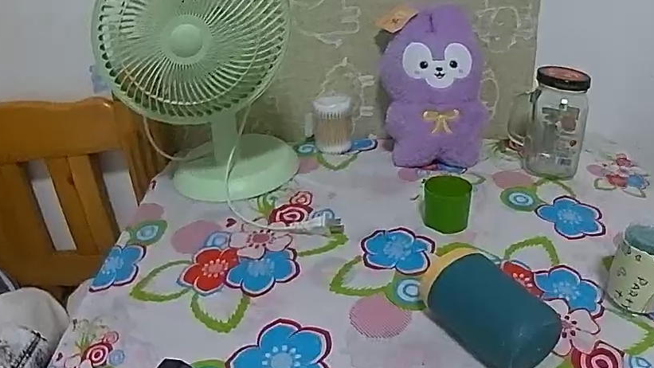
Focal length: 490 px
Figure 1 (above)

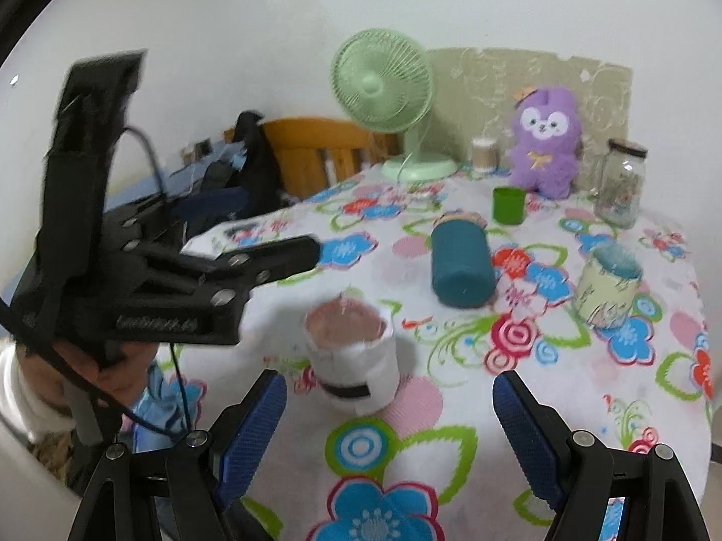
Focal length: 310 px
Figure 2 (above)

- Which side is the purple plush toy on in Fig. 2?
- right
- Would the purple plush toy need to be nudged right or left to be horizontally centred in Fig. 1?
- left
